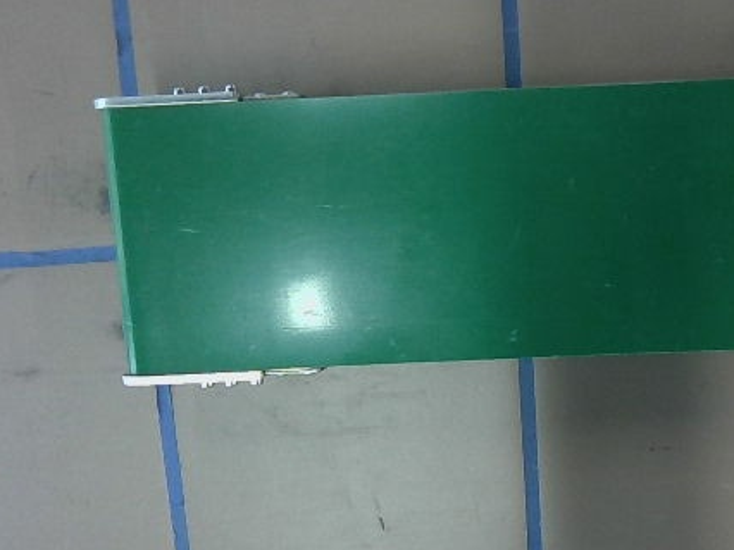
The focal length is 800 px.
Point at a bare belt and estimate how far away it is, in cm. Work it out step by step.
Location: (619, 207)
Opposite edges: (567, 89), (579, 354)
Span in the image = √((579 − 567)² + (354 − 89)²) = 265 px
True span ≈ 14.6 cm
Distance = focal length × true span / span in the image = 800 × 14.6 / 265 = 44.1 cm
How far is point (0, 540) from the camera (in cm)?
54.4
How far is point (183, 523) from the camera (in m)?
0.54
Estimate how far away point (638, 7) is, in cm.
49.1
